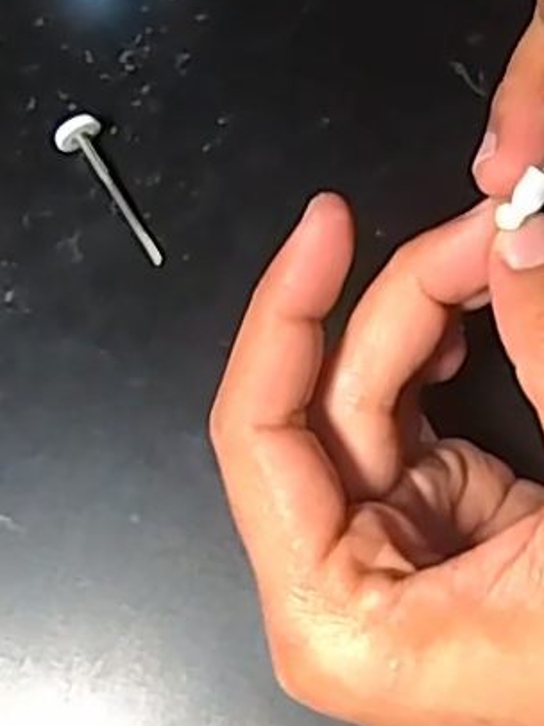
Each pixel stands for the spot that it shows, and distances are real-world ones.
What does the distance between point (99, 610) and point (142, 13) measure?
0.17m

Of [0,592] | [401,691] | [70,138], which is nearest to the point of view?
[401,691]

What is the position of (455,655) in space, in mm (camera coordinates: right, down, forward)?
(32, 49, 178)

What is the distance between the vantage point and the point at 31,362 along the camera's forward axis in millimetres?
270

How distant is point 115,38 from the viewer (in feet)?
0.97

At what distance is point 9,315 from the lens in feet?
0.90

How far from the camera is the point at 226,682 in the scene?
24.7 centimetres

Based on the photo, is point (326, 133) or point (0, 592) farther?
point (326, 133)

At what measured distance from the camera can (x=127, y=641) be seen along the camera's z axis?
24.9 cm

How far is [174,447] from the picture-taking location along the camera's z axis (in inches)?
10.32

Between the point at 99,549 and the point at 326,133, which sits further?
the point at 326,133

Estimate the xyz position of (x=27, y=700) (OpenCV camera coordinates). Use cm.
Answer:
(-5.5, 7.6, 24.6)

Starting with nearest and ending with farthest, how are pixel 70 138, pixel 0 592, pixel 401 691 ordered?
1. pixel 401 691
2. pixel 0 592
3. pixel 70 138

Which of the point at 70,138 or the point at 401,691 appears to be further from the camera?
the point at 70,138

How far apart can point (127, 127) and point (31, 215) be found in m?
0.04

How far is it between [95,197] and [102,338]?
41 mm

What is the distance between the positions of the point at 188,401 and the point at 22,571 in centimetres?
5.6

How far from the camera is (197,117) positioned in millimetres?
286

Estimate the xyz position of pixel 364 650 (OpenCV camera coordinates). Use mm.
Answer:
(16, 48, 181)

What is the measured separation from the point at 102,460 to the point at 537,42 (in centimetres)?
14.8

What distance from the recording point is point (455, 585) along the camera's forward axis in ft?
0.60

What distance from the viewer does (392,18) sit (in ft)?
0.96

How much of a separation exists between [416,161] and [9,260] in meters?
0.12
